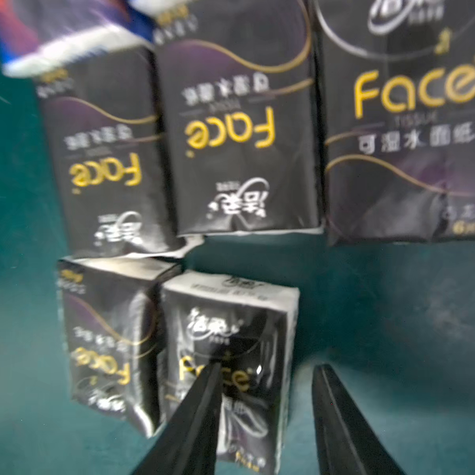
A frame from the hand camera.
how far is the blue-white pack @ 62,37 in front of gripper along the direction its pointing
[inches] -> Roughly 1.3 inches.
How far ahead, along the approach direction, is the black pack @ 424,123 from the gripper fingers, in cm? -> Roughly 0.6 centimeters.
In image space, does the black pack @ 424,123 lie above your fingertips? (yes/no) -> Yes.
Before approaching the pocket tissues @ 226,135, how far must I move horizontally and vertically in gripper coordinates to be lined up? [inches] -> 0.3 inches to the left, 3.0 inches up.
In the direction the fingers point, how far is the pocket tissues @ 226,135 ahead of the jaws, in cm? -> Roughly 1.9 centimeters.
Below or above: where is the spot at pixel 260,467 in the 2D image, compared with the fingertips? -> Below.
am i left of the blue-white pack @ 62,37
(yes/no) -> No.
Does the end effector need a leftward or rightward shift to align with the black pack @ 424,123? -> Right.
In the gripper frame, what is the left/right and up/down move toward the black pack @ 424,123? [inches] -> 1.6 inches to the right, 3.2 inches up.
